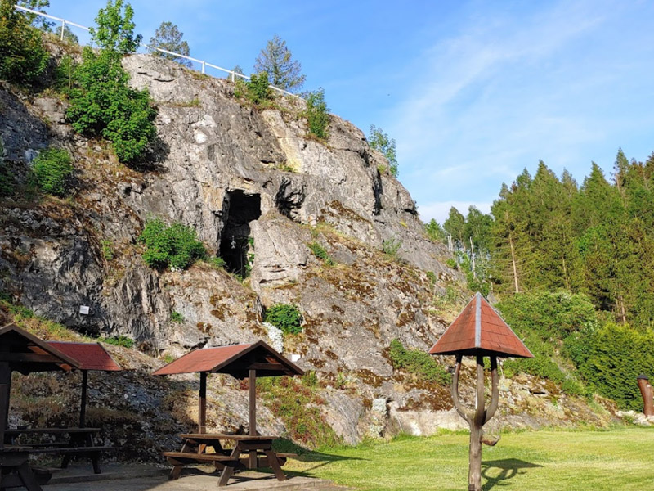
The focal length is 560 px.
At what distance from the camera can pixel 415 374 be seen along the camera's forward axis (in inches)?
941

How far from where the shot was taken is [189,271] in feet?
79.8

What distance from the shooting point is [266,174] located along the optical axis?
3031 cm

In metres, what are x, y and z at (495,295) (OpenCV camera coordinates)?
(13.85, 4.12, 45.97)

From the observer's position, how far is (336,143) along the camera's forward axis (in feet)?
114

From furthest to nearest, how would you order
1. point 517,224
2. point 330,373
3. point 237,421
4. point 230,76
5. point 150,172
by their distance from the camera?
1. point 517,224
2. point 230,76
3. point 150,172
4. point 330,373
5. point 237,421

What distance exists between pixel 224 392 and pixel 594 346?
22.2 metres

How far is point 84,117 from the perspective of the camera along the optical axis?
2625cm

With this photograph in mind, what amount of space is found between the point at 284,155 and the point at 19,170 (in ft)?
47.2

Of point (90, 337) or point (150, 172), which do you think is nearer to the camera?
point (90, 337)

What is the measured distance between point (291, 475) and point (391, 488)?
2.82 metres

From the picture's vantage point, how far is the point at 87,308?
65.6 feet

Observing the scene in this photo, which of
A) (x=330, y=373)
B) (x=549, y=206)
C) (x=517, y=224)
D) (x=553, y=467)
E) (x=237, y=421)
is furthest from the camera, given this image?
(x=549, y=206)

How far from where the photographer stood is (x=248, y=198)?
30375mm

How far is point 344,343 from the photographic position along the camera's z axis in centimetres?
2397

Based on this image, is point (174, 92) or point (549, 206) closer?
point (174, 92)

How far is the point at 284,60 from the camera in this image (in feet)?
157

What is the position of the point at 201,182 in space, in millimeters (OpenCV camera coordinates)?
(-6315, -3147, 28203)

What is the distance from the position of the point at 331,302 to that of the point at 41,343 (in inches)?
652

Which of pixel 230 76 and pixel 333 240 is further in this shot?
pixel 230 76

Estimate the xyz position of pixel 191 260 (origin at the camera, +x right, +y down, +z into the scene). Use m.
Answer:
(-5.99, 0.67, 24.83)

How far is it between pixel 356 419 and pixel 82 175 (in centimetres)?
1553

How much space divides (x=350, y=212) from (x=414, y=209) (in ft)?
26.1
